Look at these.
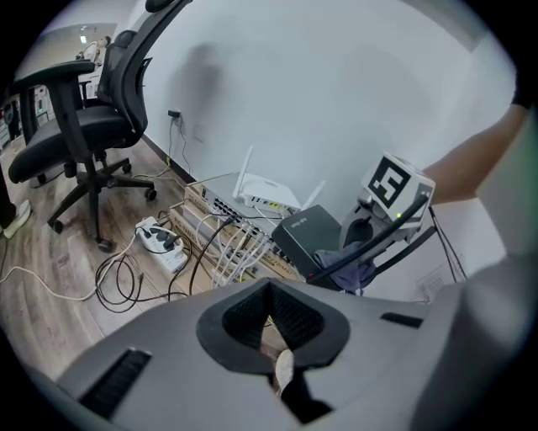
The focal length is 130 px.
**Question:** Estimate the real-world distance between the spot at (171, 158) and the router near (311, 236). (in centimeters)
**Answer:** 103.8

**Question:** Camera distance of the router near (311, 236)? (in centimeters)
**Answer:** 25.1

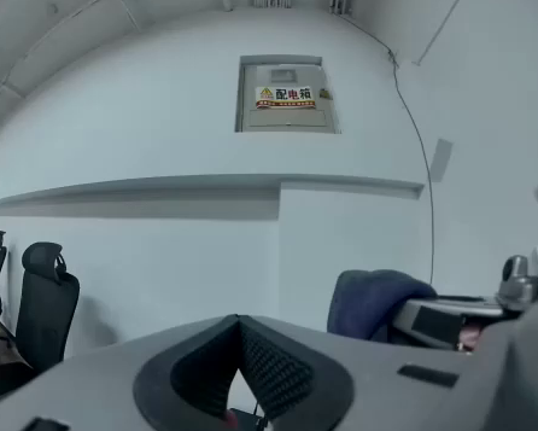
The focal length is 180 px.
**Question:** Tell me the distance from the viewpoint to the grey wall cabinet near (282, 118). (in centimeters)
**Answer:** 81.2

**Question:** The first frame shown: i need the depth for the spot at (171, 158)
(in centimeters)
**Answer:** 74.2

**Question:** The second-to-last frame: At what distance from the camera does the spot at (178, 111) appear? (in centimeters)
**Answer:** 53.8

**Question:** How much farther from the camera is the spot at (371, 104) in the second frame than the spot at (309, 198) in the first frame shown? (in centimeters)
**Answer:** 45.3

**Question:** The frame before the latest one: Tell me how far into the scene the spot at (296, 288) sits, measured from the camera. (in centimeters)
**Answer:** 8.5

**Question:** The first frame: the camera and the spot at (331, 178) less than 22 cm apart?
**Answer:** No.

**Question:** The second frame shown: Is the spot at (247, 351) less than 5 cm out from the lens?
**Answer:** No.

